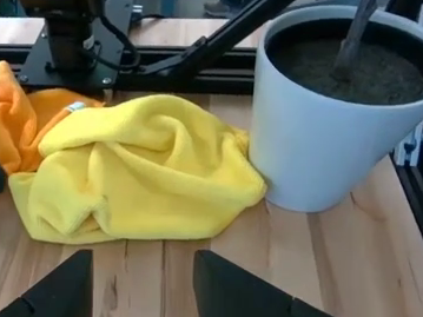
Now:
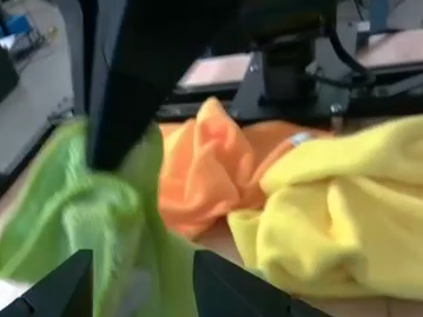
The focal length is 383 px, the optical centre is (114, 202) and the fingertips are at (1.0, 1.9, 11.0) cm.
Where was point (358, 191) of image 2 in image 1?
[112, 155]
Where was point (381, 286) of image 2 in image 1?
[120, 232]
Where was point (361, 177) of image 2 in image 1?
[115, 143]
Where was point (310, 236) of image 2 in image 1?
[71, 194]
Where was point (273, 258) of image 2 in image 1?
[41, 214]
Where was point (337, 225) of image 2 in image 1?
[91, 184]
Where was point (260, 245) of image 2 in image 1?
[31, 203]
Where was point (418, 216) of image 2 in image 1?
[151, 176]
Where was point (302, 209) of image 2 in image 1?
[68, 170]
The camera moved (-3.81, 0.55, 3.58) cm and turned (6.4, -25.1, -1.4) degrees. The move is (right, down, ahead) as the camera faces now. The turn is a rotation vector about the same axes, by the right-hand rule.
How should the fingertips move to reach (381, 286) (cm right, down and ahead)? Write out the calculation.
Same point in image 1: (120, 232)
Lens distortion: small
Without the rotation = (120, 232) rotated by (-6.4, 25.1, 1.4) degrees = (301, 285)
Shift in x = 301 − 381 = -80 px
Pixels from centre = 301 − 114 = 187 px
Depth = (focal length × move right − pixels from centre × move ahead) ÷ shift = (383 × (-3.81) − 187 × 3.58) ÷ (-80) = (-1459.23 − 669.46) ÷ (-80) = -2128.69 ÷ (-80) = 26.6 cm
Right of the camera ≈ 18.8 cm
Down from the camera ≈ 5.9 cm
Offset = (right, down, depth) − fingertips = (18.8, 5.9, 26.6) − (1.0, 1.9, 11.0) = (17.8, 4.0, 15.6) cm
Between the fingers? no
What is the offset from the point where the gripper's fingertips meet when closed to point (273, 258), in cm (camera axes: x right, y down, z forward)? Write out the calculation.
Same point in image 1: (41, 214)
Lens distortion: small
Without the rotation = (41, 214) rotated by (-6.4, 25.1, 1.4) degrees = (211, 259)
Shift in x = 211 − 273 = -62 px
Pixels from centre = 211 − 114 = 97 px
Depth = (focal length × move right − pixels from centre × move ahead) ÷ shift = (383 × (-3.81) − 97 × 3.58) ÷ (-62) = (-1459.23 − 347.26) ÷ (-62) = -1806.49 ÷ (-62) = 29.1 cm
Right of the camera = (x − centre x) × depth ÷ focal length = (273 − 114) × 29.1 ÷ 383 = 12.1 cm
Down from the camera = (y − centre y) × depth ÷ focal length = (258 − 202) × 29.1 ÷ 383 = 4.3 cm
Offset = (right, down, depth) − fingertips = (12.1, 4.3, 29.1) − (1.0, 1.9, 11.0) = (11.1, 2.4, 18.1) cm
Between the fingers? no
